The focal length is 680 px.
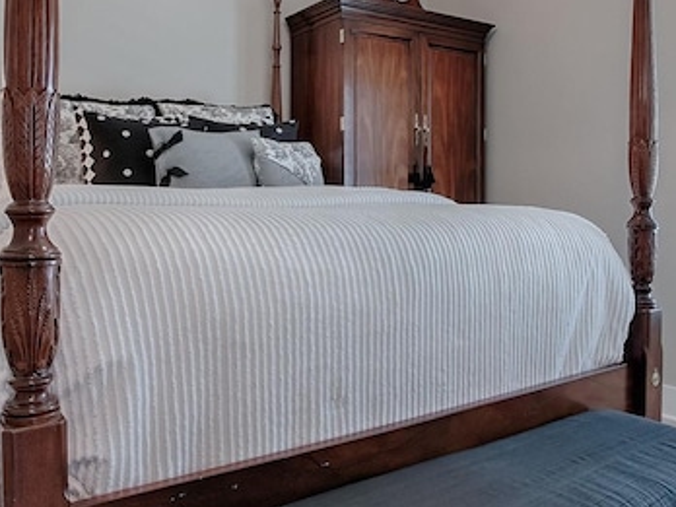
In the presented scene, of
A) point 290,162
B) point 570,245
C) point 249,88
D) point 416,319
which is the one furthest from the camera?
point 249,88

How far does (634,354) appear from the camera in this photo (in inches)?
73.1

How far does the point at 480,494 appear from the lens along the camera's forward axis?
1.19 meters

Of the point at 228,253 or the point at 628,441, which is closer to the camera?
the point at 228,253

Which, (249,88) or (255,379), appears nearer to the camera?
(255,379)

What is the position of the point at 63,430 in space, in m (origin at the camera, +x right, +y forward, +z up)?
(-0.39, 0.99, -0.25)

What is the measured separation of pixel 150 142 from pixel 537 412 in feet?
5.56

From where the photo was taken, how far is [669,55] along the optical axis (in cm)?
297

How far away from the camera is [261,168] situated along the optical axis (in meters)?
2.69

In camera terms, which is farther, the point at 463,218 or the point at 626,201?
the point at 626,201

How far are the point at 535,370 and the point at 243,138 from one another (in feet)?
5.23

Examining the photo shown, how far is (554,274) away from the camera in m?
1.63

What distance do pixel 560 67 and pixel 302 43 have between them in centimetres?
136

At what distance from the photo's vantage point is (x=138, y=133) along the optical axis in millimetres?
2561

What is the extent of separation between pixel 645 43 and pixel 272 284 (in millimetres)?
1248

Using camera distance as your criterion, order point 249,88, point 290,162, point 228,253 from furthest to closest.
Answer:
point 249,88 → point 290,162 → point 228,253

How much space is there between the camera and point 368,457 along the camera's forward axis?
135 centimetres

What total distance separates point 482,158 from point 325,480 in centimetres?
285

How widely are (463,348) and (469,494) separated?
0.36 meters

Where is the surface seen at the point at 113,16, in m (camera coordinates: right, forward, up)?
(-1.06, 3.11, 1.12)

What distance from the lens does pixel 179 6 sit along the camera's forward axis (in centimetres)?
329

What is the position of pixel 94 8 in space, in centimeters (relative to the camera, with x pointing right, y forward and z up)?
(-113, 306, 114)

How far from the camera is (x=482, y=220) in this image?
1.60 meters
